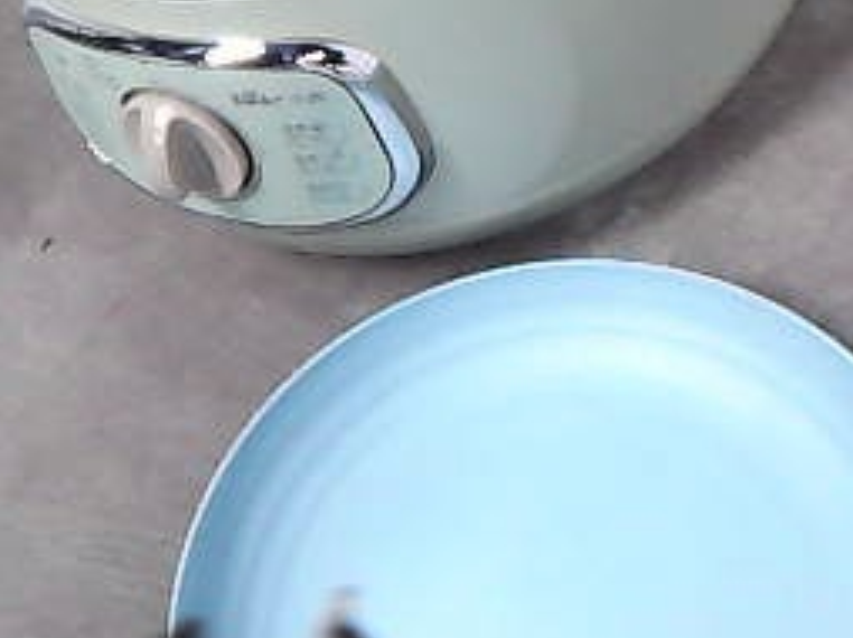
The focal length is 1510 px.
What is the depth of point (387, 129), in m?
0.39
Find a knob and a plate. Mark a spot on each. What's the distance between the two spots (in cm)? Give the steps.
Knob: at (189, 152), depth ≈ 40.6 cm
Plate: at (629, 518), depth ≈ 40.1 cm
Difference in the image plane ≈ 15.2 cm
Depth difference = 40.6 - 40.1 = 0.5 cm
Straight-line distance = sqrt(difference in the image plane^2 + depth difference^2) = sqrt(15.2^2 + 0.5^2) = 15.2 cm
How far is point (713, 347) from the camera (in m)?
0.41
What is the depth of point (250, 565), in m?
0.43
